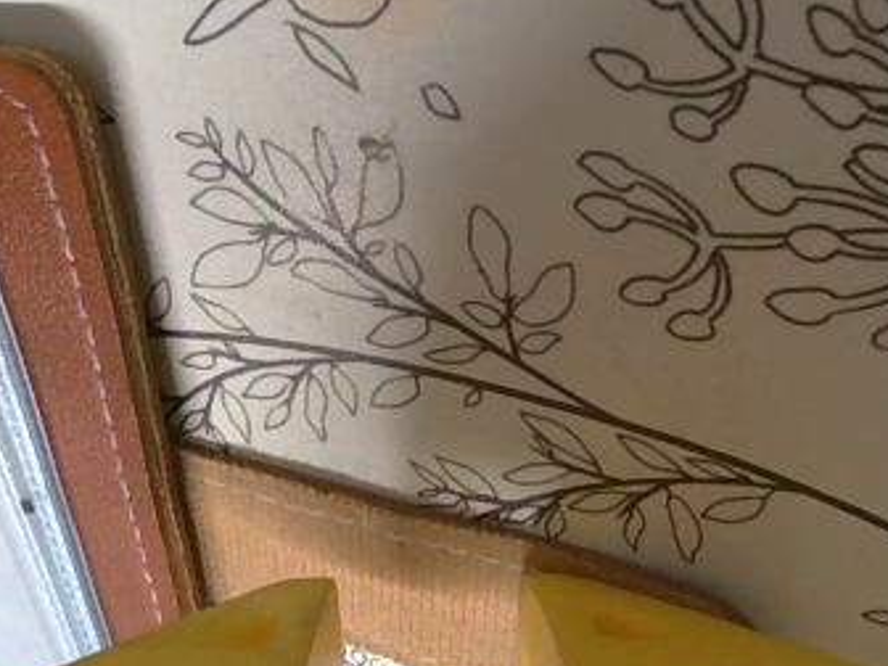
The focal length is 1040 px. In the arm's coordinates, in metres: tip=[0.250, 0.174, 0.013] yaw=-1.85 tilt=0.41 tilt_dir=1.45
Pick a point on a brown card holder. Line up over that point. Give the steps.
Brown card holder: pixel (429, 585)
Spot straight below the gripper: (452, 588)
Error right in the image ≈ -0.003 m
Error up in the image ≈ -0.001 m
Image right, in the arm's axes = (cos(yaw), sin(yaw)) = (cos(-1.85), sin(-1.85)) = (-0.276, -0.961)
Image up, in the arm's axes = (-sin(yaw), cos(yaw)) = (0.961, -0.276)
Move = error right × image right + error up × image up = -0.003 × (-0.276, -0.961) + (-0.001) × (0.961, -0.276) = (0.000, 0.003) m
New position = tip + move = (0.250, 0.174) + (0.000, 0.003) = (0.250, 0.177) m
Length of the move = √(0.000² + 0.003²) = 0.003 m
Lined up to begin with (within 0.02 m)? 0.003 < 0.02, so yes
